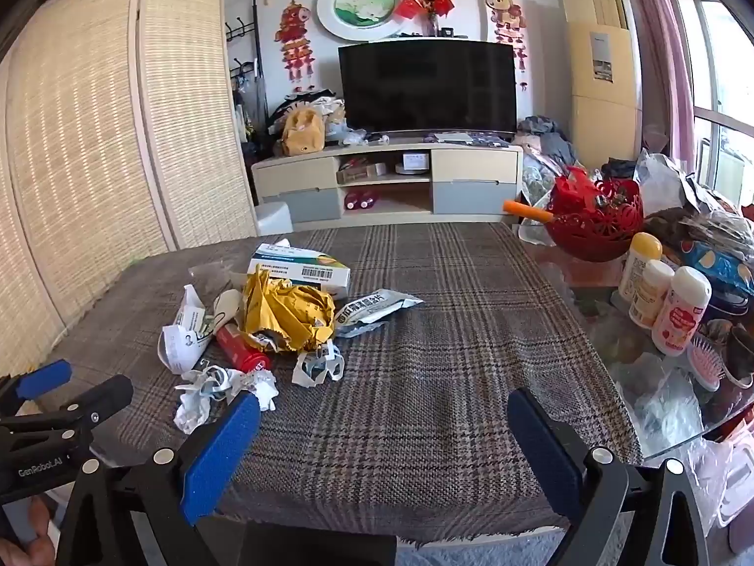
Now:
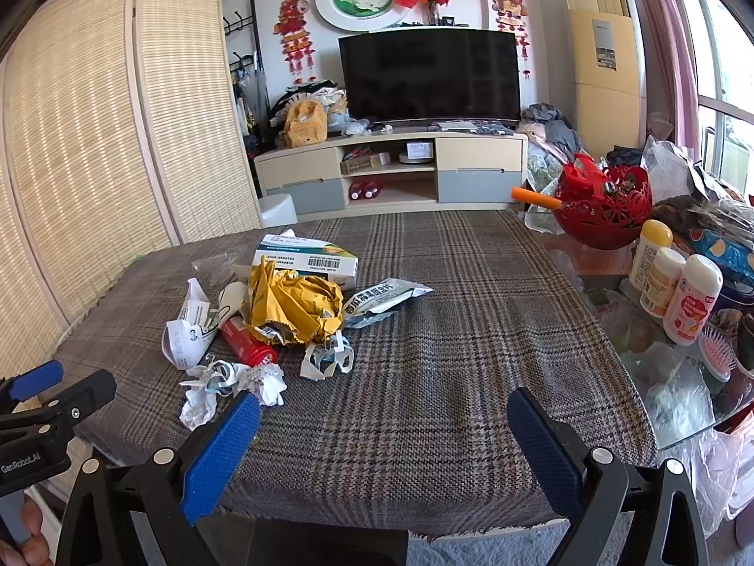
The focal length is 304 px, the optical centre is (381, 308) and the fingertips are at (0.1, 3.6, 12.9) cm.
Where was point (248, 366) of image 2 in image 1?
[241, 371]
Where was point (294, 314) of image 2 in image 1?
[287, 323]
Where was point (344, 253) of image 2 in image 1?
[337, 264]
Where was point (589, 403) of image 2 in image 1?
[575, 412]
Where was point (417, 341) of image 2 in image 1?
[406, 351]
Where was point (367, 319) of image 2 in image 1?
[358, 328]
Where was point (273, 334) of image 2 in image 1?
[266, 341]
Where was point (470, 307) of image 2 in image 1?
[459, 319]
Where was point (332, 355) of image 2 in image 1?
[323, 363]
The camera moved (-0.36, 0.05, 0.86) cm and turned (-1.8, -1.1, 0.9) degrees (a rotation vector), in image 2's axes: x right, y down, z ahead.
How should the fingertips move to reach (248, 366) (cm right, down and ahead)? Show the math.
Same point in image 1: (241, 371)
Lens distortion: small
With the camera's turn undone = (241, 371) rotated by (1.8, 1.1, -0.9) degrees = (250, 363)
Shift in y = 363 - 366 = -3 px, too small to triangulate
Depth ~ 26.4 cm
Right of the camera ~ -12.6 cm
Down from the camera ~ 5.4 cm
Offset = (right, down, depth) - fingertips = (-12.6, 5.4, 26.4) - (0.1, 3.6, 12.9) = (-12.7, 1.8, 13.5) cm
If I closed now, would that point be between the fingertips? no
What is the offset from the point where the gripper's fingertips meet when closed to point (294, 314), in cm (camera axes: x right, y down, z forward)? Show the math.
Same point in image 1: (287, 323)
Lens distortion: small
With the camera's turn undone = (287, 323) rotated by (1.8, 1.1, -0.9) degrees = (294, 315)
Shift in y = 315 - 314 = 1 px, too small to triangulate
Depth ~ 27.4 cm
Right of the camera ~ -8.1 cm
Down from the camera ~ 0.6 cm
Offset = (right, down, depth) - fingertips = (-8.1, 0.6, 27.4) - (0.1, 3.6, 12.9) = (-8.2, -3.0, 14.5) cm
If I closed now, would that point be between the fingertips? no
